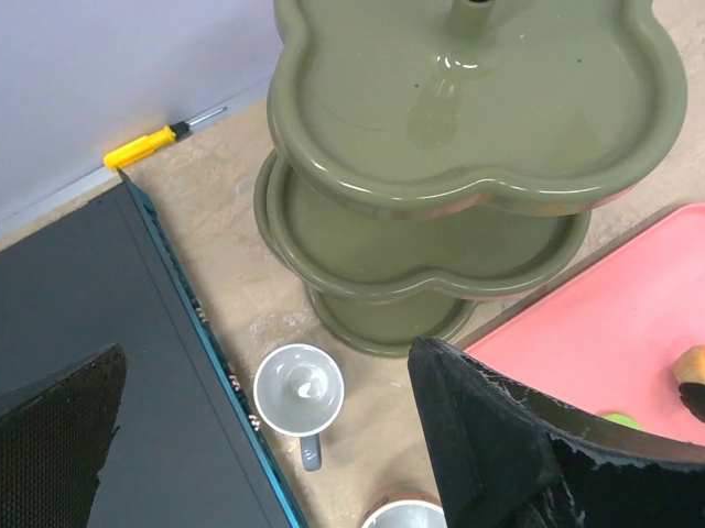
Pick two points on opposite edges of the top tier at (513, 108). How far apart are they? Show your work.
Real span ≈ 18.0 cm
Edges: (268, 108), (684, 108)
Apparent span = 684 - 268 = 416 px
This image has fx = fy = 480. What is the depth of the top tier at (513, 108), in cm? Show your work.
Depth = focal length · real span / apparent span = 480 · 18.0 / 416 = 20.8 cm
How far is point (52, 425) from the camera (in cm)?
10.0
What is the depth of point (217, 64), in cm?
47.8
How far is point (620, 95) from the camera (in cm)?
21.4
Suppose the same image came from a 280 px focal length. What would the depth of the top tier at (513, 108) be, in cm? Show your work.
Depth = focal length · real span / apparent span = 280 · 18.0 / 416 = 12.1 cm
